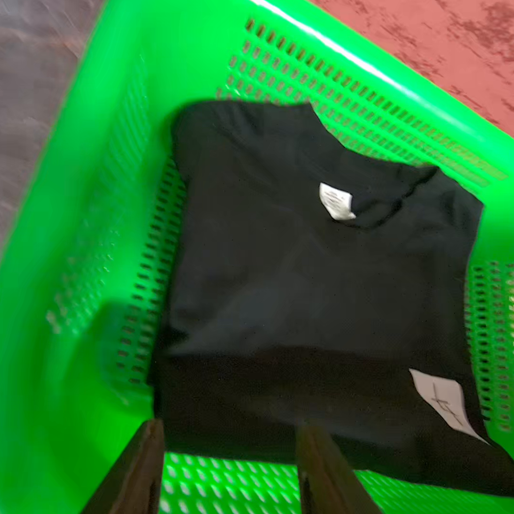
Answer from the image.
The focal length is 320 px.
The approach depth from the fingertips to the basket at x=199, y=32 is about 16.6 centimetres.
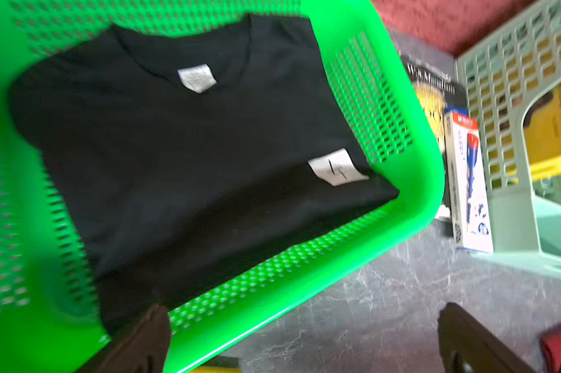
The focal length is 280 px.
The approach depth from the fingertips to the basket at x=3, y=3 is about 15.0 centimetres.
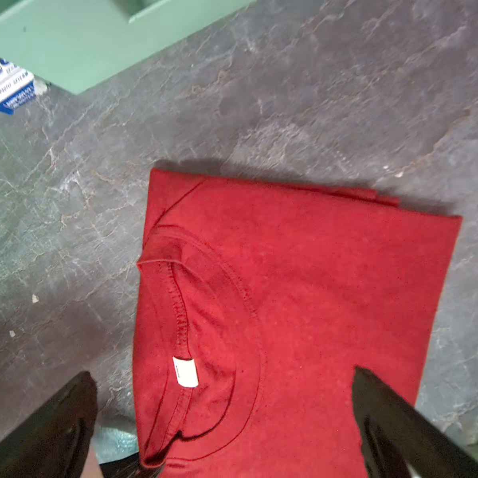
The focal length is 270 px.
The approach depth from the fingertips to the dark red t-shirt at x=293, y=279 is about 11.5 centimetres.
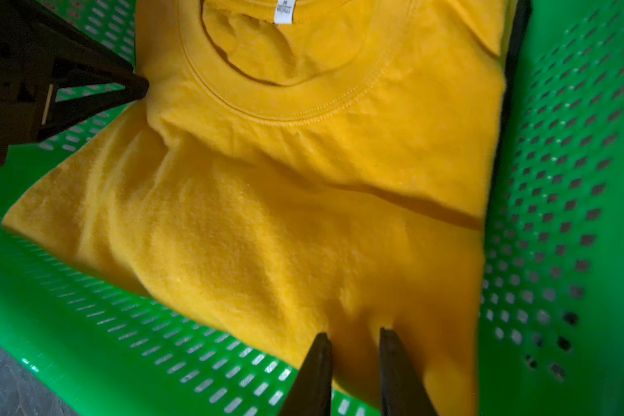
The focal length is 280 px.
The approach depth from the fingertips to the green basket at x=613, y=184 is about 1.2 centimetres.
